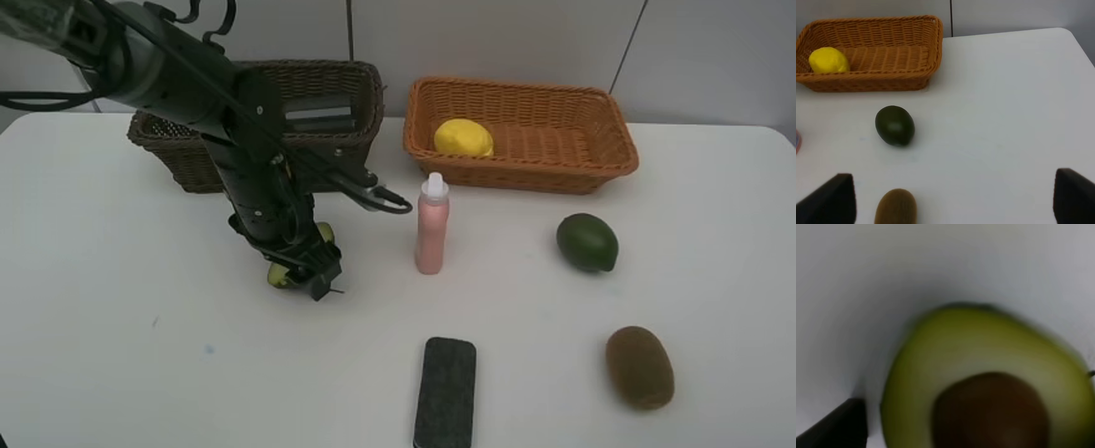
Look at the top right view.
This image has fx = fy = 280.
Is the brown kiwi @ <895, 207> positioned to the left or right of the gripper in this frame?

left

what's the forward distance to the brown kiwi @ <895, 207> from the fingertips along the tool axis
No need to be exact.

18 centimetres

